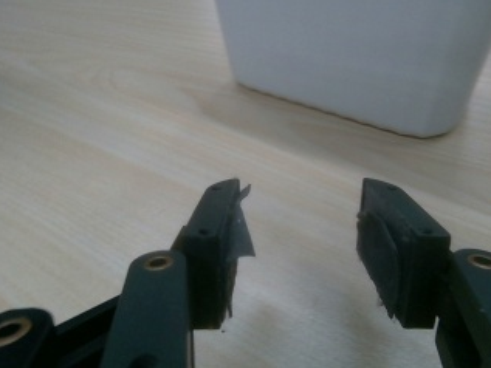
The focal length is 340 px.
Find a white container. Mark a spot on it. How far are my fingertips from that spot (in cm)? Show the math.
Where the fingertips would meet: at (297, 202), depth ≈ 11.2 cm
White container: at (372, 57), depth ≈ 15.9 cm
Forward = object depth - fingertip depth = 15.9 - 11.2 = 4.7 cm
Right of the fingertips ≈ 3.9 cm
Down from the fingertips ≈ -6.5 cm
Total distance = sqrt(forward^2 + right^2 + down^2) = sqrt(4.7^2 + 3.9^2 + (-6.5)^2) = 8.9 cm
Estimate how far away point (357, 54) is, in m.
0.162
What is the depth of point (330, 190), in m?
0.158
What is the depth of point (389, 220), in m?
0.081
